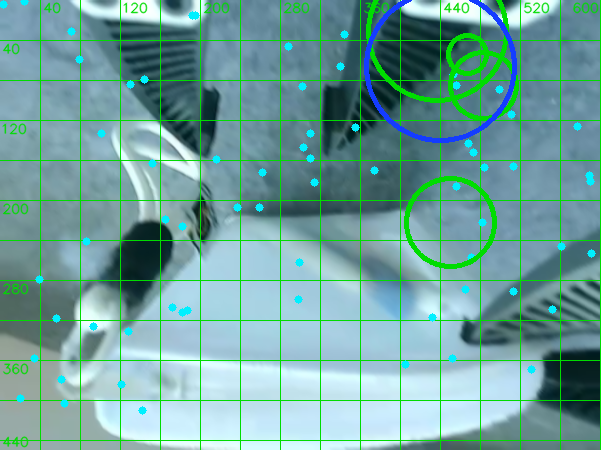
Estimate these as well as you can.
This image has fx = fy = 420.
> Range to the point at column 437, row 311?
It's roughly 0.159 meters from the lens.
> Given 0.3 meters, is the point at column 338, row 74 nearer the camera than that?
yes
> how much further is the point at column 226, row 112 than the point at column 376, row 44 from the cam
By about 0.178 meters.
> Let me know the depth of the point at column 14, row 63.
It's about 0.258 meters away.
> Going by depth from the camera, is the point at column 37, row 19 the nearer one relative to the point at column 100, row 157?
yes
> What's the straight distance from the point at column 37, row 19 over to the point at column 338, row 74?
About 0.174 meters, straight-line.
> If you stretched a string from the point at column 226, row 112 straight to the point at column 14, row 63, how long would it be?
I'd say 0.132 meters.
